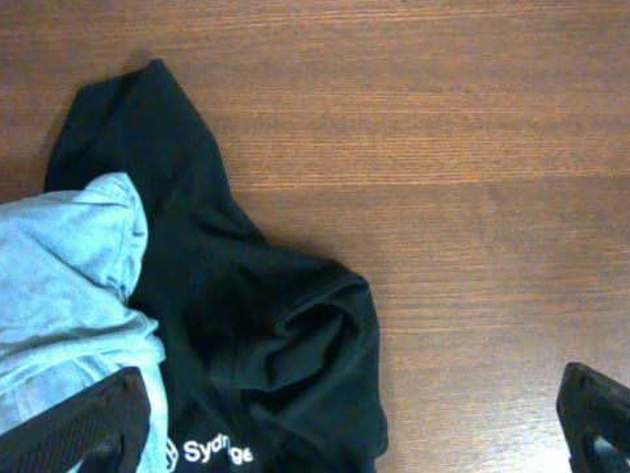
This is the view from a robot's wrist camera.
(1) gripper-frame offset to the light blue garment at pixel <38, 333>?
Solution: 17.8 cm left, 8.1 cm down, 11.8 cm forward.
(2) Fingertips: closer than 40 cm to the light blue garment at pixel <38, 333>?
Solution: Yes.
